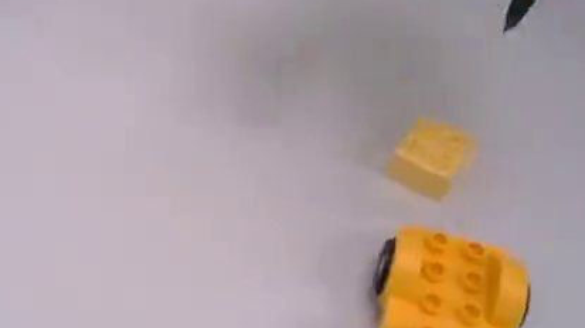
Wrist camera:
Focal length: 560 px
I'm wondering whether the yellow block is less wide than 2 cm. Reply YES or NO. NO
